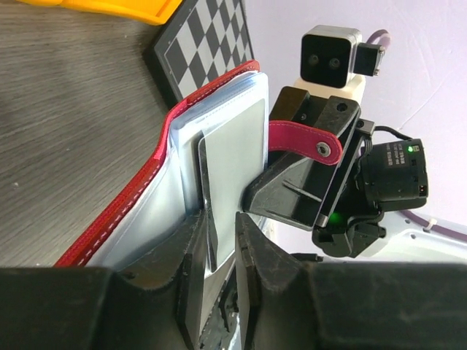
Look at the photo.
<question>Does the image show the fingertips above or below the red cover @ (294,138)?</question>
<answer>below</answer>
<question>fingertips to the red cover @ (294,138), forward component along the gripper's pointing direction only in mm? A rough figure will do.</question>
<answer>~55mm</answer>
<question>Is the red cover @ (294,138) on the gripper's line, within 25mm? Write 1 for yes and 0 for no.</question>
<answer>0</answer>
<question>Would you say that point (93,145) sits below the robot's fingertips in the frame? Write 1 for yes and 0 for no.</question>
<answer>0</answer>
